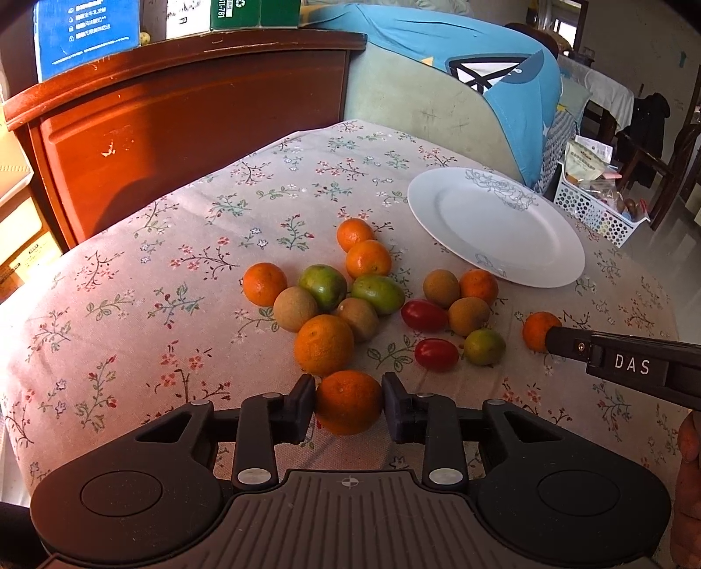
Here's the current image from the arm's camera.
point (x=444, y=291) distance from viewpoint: 22.4 centimetres
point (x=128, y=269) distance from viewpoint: 22.6 centimetres
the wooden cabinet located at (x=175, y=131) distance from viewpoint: 27.9 centimetres
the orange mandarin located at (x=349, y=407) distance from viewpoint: 12.9 centimetres
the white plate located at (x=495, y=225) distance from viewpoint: 31.3 centimetres
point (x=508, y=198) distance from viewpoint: 35.4 centimetres
